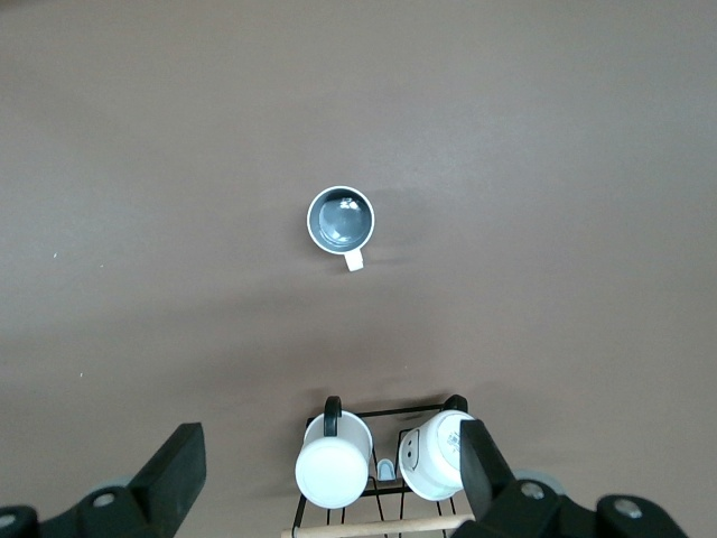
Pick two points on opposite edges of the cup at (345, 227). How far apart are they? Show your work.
Physical size: about 9.1 cm
Edge pixels: (307, 216), (371, 235)
Size in pixels = sqrt((371 - 307)^2 + (235 - 216)^2) = 67 px
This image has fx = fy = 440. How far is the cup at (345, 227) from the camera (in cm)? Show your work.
Depth = focal length * physical size / size in pixels = 440 * 9.1 / 67 = 59.8 cm
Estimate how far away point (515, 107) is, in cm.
59.5
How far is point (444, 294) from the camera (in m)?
0.631
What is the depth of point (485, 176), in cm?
60.9
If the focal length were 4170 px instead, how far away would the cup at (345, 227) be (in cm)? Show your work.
Depth = focal length * physical size / size in pixels = 4170 * 9.1 / 67 = 566.4 cm
